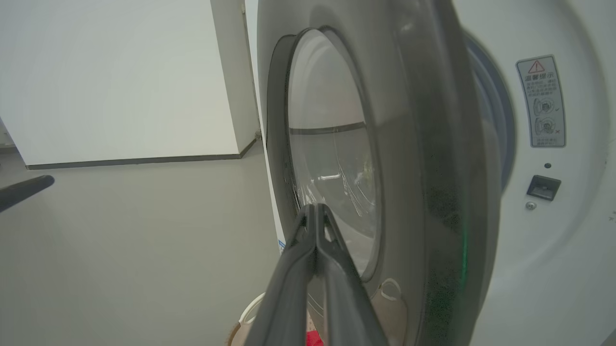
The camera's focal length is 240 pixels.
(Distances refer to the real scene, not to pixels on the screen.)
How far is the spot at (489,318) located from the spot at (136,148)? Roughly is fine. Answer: 1.9 m.
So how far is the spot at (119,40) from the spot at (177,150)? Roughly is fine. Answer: 0.7 m.
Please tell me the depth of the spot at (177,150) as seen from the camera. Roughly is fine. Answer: 1.6 m.
